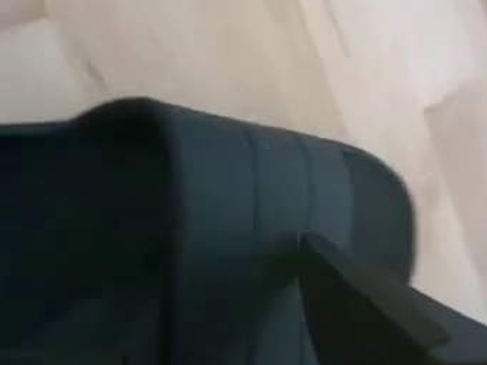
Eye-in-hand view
The black slide is on the left or the right of the end effector?
Left
Estimate depth: the black slide.
Approximately 113 millimetres
